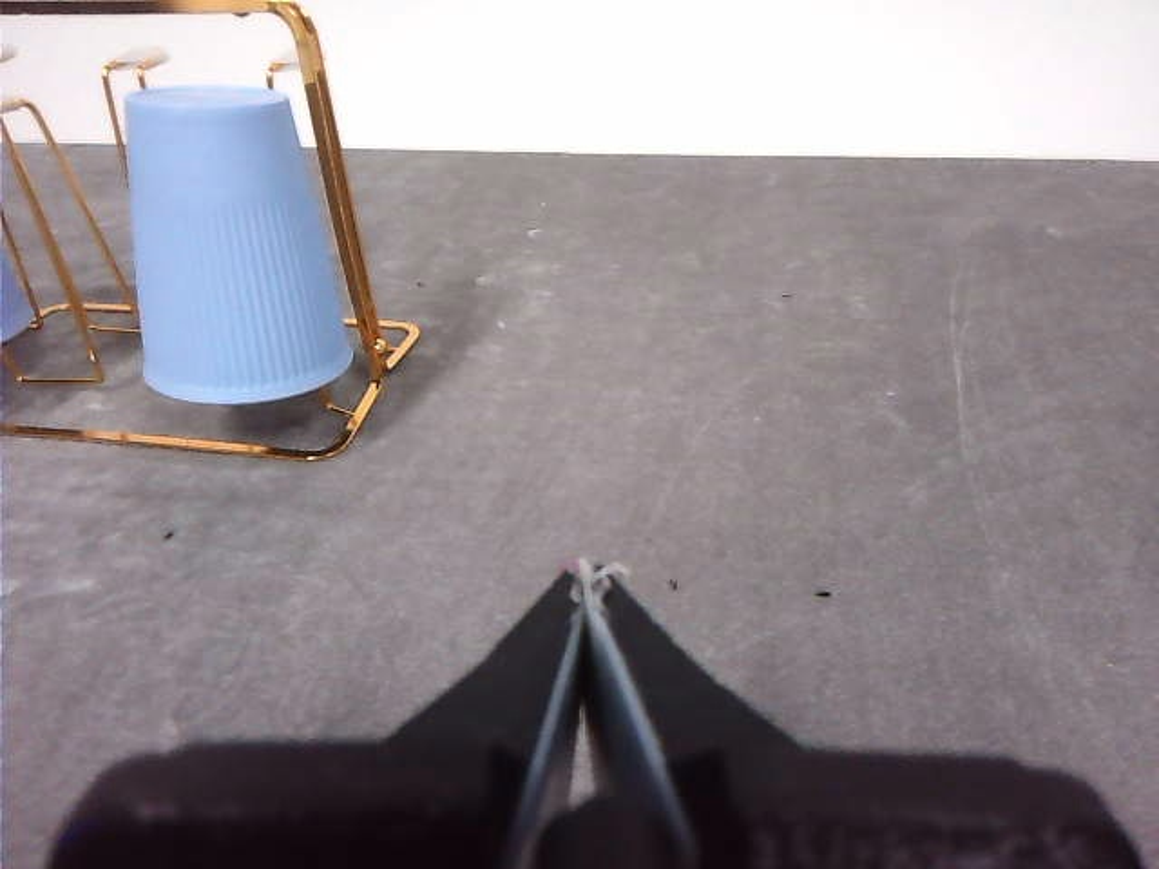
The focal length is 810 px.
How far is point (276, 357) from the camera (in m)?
0.317
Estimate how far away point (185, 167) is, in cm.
28.3
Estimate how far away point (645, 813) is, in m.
0.082
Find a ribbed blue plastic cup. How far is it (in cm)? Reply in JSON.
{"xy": [239, 303], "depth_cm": 30.5}
